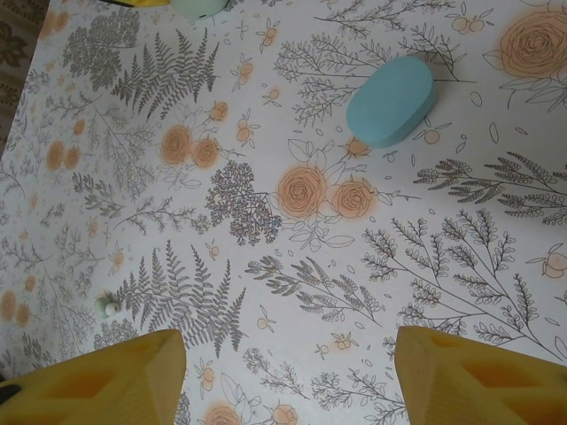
Quick check: how far is point x=446, y=133 from the desk near x=496, y=292? Answer in centimetres.
I'd say 10.1 cm.

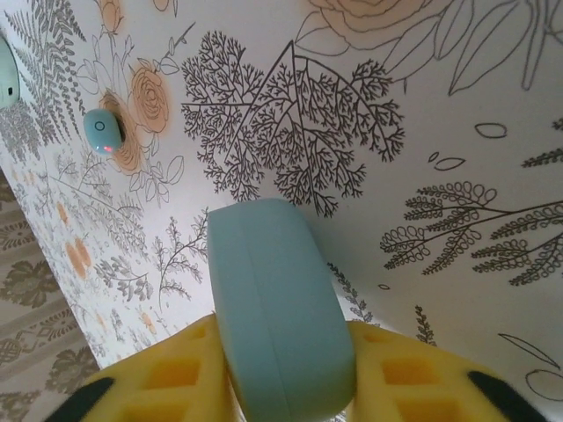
Quick check: how far is the tiny teal-blue earbud near x=104, y=132 from the floral tabletop near x=440, y=132? Answer in centimetres.
I'd say 14.9 cm.

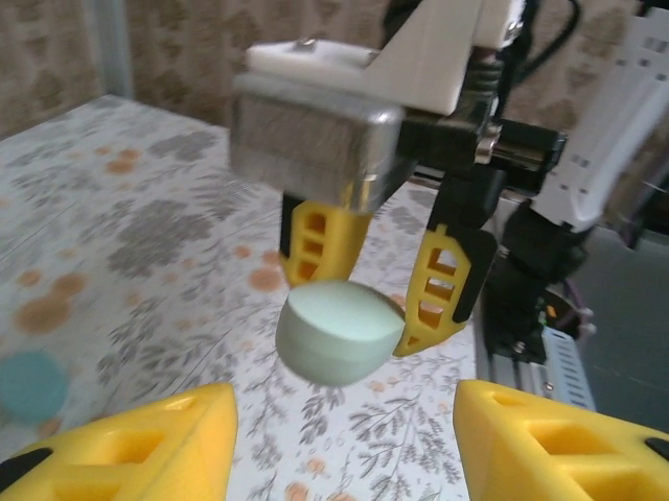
Quick check: how far is point x=55, y=395 from the mint-green charging case near x=337, y=332? Answer in centimetres.
I'd say 28.7 cm.

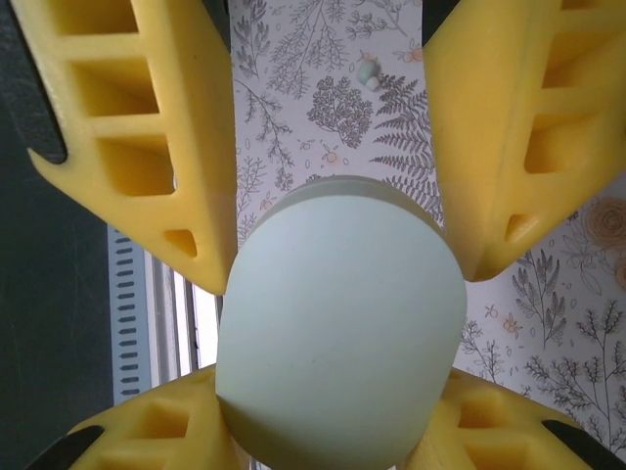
Quick check: how far is the table near x=323, y=117 from point x=177, y=276? Answer in centimetres.
I'd say 20.1 cm.

